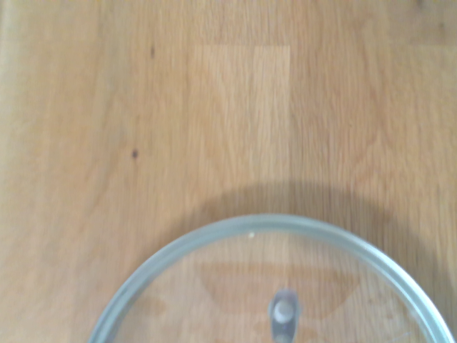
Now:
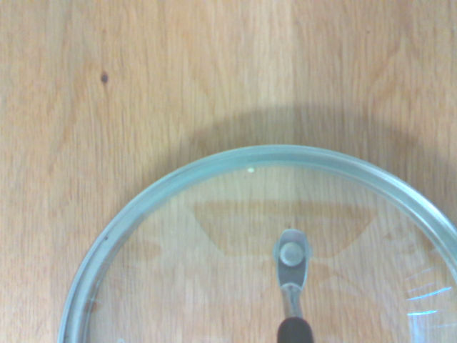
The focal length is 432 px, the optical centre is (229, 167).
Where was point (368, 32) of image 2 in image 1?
[350, 126]
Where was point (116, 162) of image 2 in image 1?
[138, 224]
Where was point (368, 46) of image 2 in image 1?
[351, 137]
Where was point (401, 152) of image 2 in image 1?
[379, 225]
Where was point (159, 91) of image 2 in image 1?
[179, 166]
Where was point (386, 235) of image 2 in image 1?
[368, 300]
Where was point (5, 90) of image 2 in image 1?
[52, 161]
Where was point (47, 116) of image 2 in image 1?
[84, 183]
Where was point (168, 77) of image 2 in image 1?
[186, 155]
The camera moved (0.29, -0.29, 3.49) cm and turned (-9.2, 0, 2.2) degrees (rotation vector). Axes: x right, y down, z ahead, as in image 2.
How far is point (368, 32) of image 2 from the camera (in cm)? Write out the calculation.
Same point in image 1: (350, 126)
Lens distortion: small
Without the rotation = (350, 126) rotated by (9.2, 0, -2.2) degrees = (351, 49)
Disparity in x = 351 − 368 = -17 px
Pixels from centre = 351 − 229 = 122 px
Depth = (focal length × move right − pixels from centre × move ahead) ÷ disparity = (432 × 0.29 − 122 × 3.49) ÷ (-17) = (125.28 − 425.78) ÷ (-17) = -300.5 ÷ (-17) = 17.7 cm
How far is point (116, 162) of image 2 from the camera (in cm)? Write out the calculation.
Same point in image 1: (138, 224)
Lens distortion: small
Without the rotation = (138, 224) rotated by (9.2, 0, -2.2) degrees = (140, 158)
Disparity in x = 140 − 116 = 24 px
Pixels from centre = 140 − 229 = -89 px
Depth = (focal length × move right − pixels from centre × move ahead) ÷ disparity = (432 × 0.29 − (-89) × 3.49) ÷ 24 = (125.28 − (-310.61)) ÷ 24 = 435.89 ÷ 24 = 18.2 cm
